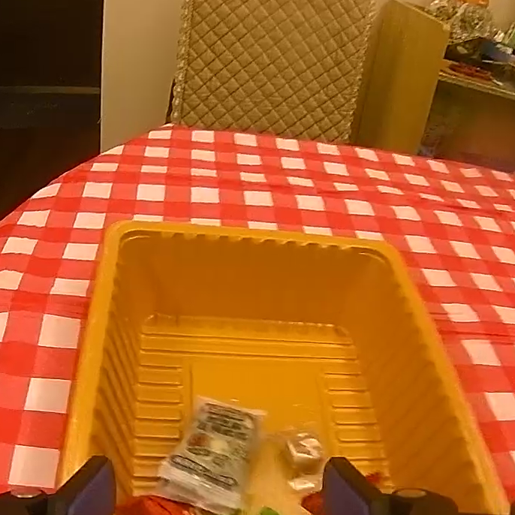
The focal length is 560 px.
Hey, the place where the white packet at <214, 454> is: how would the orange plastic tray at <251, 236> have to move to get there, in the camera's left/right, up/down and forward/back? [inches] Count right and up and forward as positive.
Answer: (-1.0, -5.2, -4.2)
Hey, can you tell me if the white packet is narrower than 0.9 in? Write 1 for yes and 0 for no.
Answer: 0
